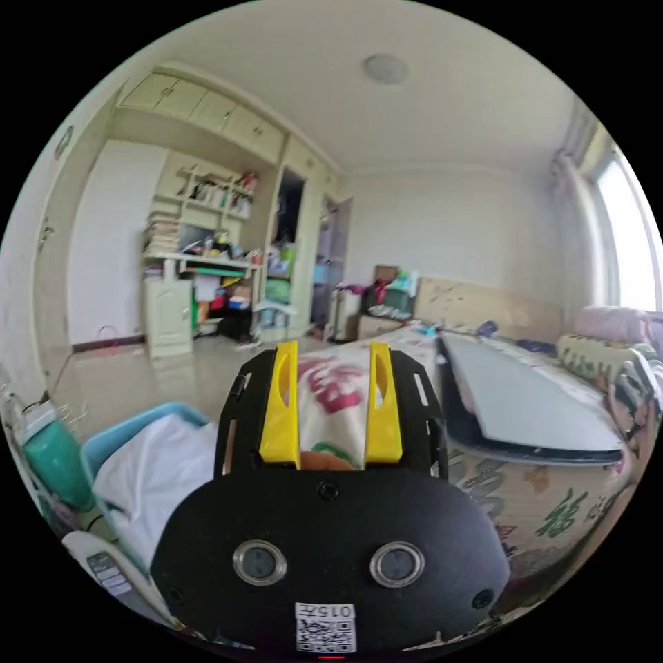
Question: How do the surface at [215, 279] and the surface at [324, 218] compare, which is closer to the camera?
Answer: the surface at [215, 279]

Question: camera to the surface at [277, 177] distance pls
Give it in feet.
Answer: 7.0 ft

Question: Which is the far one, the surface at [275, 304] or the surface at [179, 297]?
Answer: the surface at [275, 304]

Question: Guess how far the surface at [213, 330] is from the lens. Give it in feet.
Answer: 8.4 ft

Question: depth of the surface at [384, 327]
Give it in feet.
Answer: 8.1 ft

